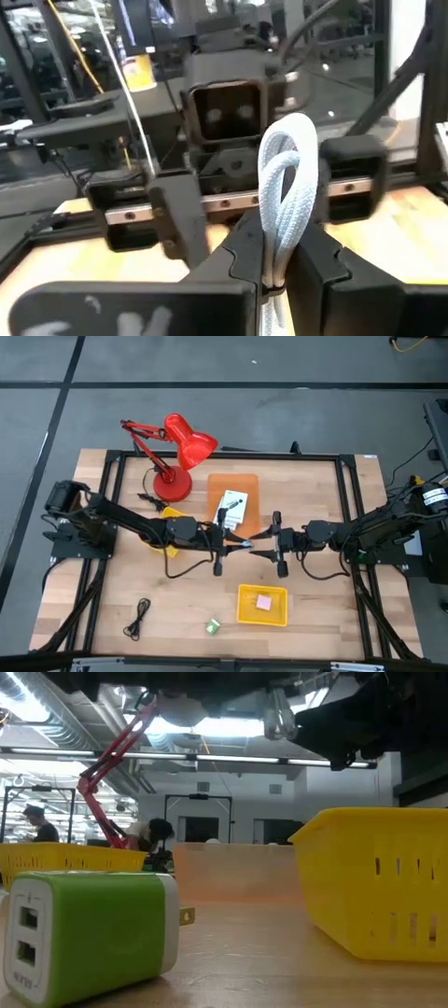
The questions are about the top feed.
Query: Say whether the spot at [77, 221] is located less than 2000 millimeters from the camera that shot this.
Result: Yes
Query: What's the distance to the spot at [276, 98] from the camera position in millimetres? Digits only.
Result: 182
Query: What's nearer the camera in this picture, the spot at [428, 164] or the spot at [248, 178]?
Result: spot at [248, 178]
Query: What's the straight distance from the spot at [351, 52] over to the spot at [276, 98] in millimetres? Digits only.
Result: 3573
